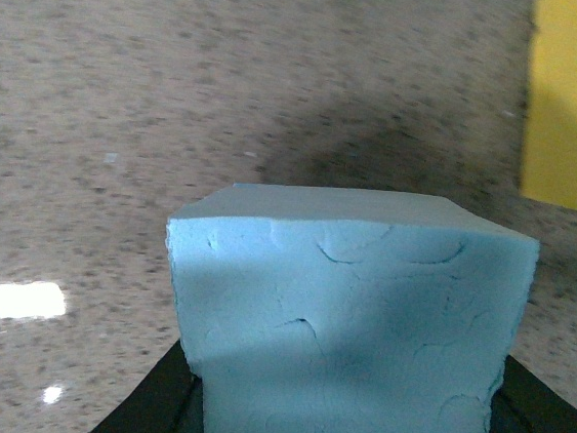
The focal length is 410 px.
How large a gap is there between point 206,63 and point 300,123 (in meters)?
0.036

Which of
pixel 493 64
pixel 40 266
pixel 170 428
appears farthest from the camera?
pixel 40 266

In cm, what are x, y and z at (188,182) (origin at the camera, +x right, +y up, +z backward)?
(-3.4, 1.2, -13.6)

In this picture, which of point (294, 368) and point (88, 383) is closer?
point (294, 368)

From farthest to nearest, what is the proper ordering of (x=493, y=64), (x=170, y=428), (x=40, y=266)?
(x=40, y=266), (x=493, y=64), (x=170, y=428)

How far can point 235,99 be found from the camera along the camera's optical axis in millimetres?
131

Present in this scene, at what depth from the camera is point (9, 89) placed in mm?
139

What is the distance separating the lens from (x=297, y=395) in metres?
0.069

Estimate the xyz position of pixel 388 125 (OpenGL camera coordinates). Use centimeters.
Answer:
(3.1, 2.8, -12.8)

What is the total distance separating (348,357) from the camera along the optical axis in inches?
2.64

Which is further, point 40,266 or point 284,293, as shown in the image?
point 40,266

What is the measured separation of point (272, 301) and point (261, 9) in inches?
3.91

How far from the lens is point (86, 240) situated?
14.3cm

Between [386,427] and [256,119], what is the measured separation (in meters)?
0.095

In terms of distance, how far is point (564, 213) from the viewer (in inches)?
5.01

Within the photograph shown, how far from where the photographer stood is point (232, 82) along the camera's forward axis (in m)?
0.130

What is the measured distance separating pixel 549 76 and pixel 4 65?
17.4 centimetres

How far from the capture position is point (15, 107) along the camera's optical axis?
5.50 inches

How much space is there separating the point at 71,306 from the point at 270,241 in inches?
4.55

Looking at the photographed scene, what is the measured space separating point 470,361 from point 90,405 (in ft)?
0.468

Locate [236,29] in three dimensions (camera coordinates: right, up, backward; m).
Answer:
(-0.017, 0.059, -0.128)

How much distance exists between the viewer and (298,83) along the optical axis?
128mm
